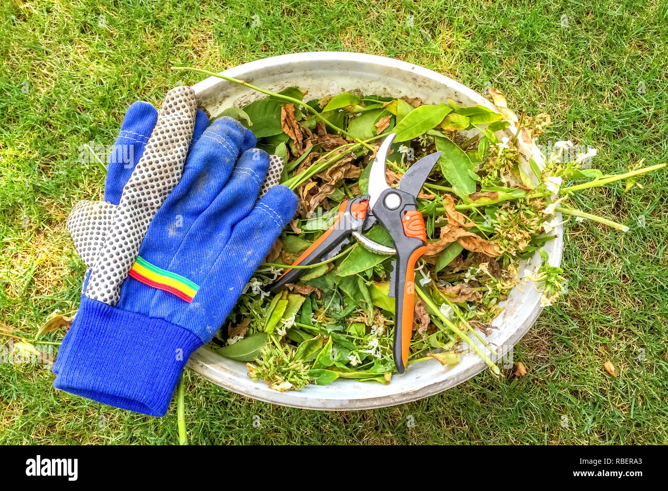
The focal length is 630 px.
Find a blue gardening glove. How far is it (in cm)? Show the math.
Position in the image: (174, 277)
Edge pixels: (94, 399), (258, 150)
Size in pixels = sqrt((258 - 94)^2 + (399 - 150)^2) = 298 px
Actual size: about 25.8 cm
Distance from the camera = focal length * actual size / size in pixels = 630 * 25.8 / 298 = 54.5 cm
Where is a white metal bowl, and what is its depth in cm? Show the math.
Position in the image: (383, 84)
Edge pixels: (327, 52), (399, 402)
Size in pixels = sqrt((399 - 327)^2 + (402 - 52)^2) = 357 px
Actual size: about 32.7 cm
Distance from the camera = focal length * actual size / size in pixels = 630 * 32.7 / 357 = 57.7 cm
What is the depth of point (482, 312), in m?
0.584
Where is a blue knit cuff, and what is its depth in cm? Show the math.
Position in the image: (124, 358)
Edge pixels: (68, 350), (183, 366)
Size in pixels = sqrt((183 - 68)^2 + (366 - 350)^2) = 116 px
Actual size: about 9.8 cm
Distance from the camera = focal length * actual size / size in pixels = 630 * 9.8 / 116 = 53.2 cm
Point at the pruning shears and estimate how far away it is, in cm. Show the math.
Position in the image: (397, 229)
Edge pixels: (389, 135), (397, 369)
Size in pixels = sqrt((397 - 389)^2 + (369 - 135)^2) = 234 px
Actual size: about 20.8 cm
Distance from the camera = focal length * actual size / size in pixels = 630 * 20.8 / 234 = 56.0 cm
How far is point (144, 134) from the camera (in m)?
0.566
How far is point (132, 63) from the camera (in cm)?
76.8
